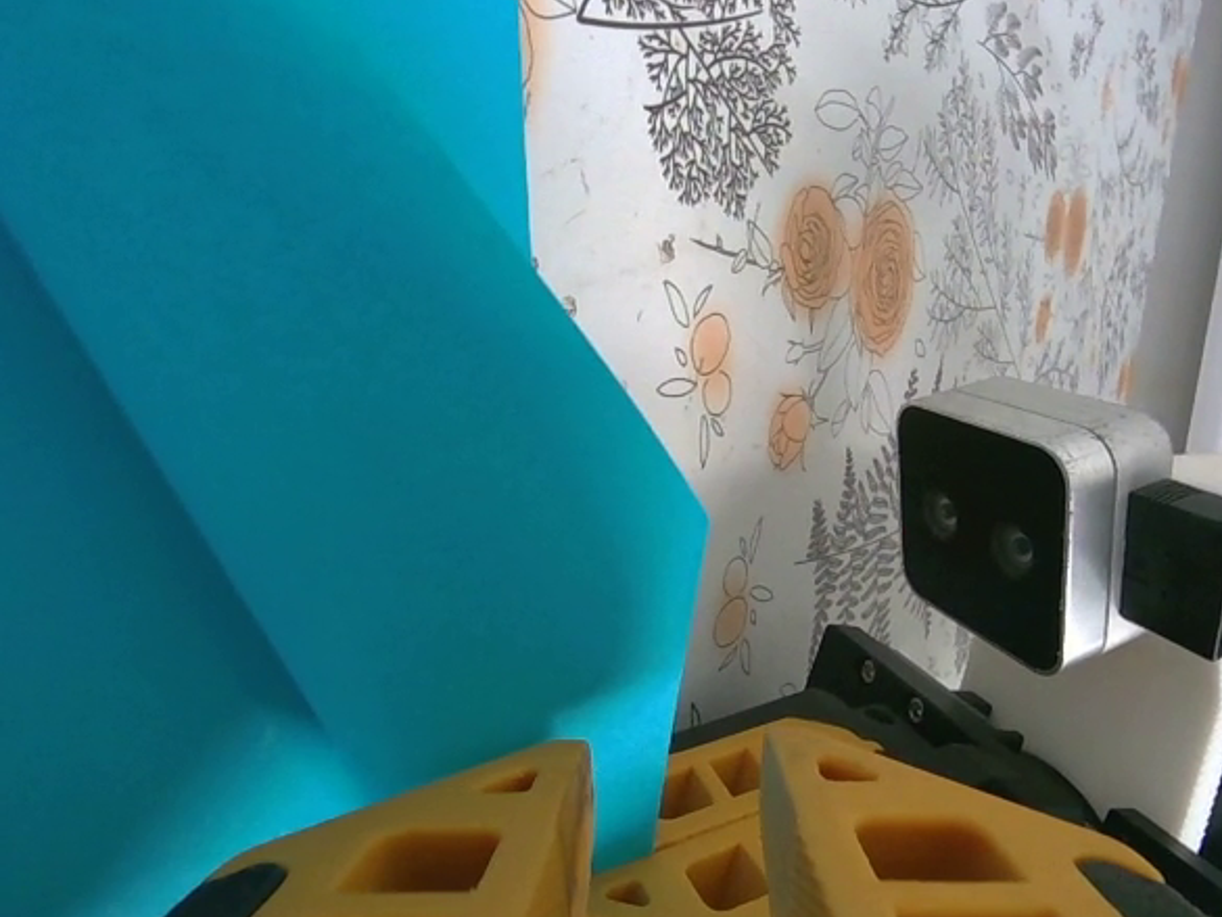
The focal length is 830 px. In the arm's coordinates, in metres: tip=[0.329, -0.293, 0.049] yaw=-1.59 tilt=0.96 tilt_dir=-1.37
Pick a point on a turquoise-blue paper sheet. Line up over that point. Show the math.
Turquoise-blue paper sheet: at (349, 539)
Going straight down, the gripper lands at: (567, 727)
Offset right in the picture ≈ -0.021 m
Offset up in the picture ≈ 0.029 m
Picture right, in the arm's axes = (cos(yaw), sin(yaw)) = (cos(-1.59), sin(-1.59)) = (-0.019, -1.000)
Picture up, in the arm's axes = (-sin(yaw), cos(yaw)) = (1.000, -0.019)
Move = offset right × picture right + offset up × picture up = -0.021 × (-0.019, -1.000) + 0.029 × (1.000, -0.019) = (0.029, 0.020) m
Goal = tip + move = (0.329, -0.293) + (0.029, 0.020) = (0.358, -0.273) m
Length of the move = √(0.029² + 0.020²) = 0.035 m
Lined up before the move (within 0.02 m)? 0.035 ≥ 0.02, so no
